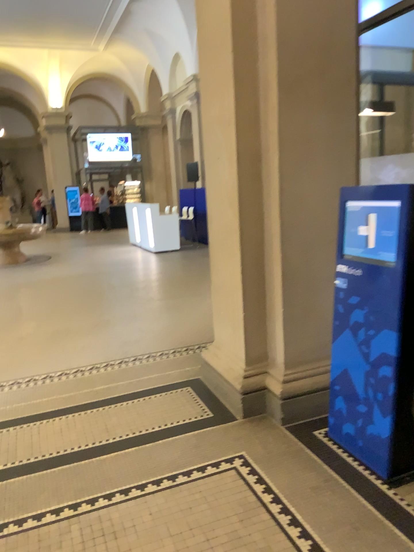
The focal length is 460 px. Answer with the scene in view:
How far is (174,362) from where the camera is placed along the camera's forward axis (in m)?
3.86

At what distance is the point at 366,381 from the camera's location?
7.47 feet

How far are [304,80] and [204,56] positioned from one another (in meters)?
0.68

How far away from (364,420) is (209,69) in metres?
2.23

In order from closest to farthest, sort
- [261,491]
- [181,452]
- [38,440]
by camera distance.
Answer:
[261,491]
[181,452]
[38,440]

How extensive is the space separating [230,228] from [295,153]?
1.99ft

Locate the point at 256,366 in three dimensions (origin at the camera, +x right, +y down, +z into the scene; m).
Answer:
(0.31, 0.59, 2.92)

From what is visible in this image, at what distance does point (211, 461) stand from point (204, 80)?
2.27 meters

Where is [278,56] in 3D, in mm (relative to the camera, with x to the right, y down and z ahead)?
(386, -1199, 2510)

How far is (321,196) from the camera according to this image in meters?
2.74

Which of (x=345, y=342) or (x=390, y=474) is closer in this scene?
(x=390, y=474)

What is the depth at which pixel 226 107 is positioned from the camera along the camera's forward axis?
2.79 meters

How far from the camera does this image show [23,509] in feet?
7.02

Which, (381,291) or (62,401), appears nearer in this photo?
(381,291)

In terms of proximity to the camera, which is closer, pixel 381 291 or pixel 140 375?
pixel 381 291

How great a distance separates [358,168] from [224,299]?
3.98ft

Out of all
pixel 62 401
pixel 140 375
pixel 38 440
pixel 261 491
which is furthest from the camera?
pixel 140 375

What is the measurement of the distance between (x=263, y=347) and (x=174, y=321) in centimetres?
211

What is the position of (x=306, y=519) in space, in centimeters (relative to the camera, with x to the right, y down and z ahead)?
(43, 106, 198)

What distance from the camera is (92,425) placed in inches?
114

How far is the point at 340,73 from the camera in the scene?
2.67 m

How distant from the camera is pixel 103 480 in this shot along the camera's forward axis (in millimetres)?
2305

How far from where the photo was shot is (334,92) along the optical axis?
8.79 feet
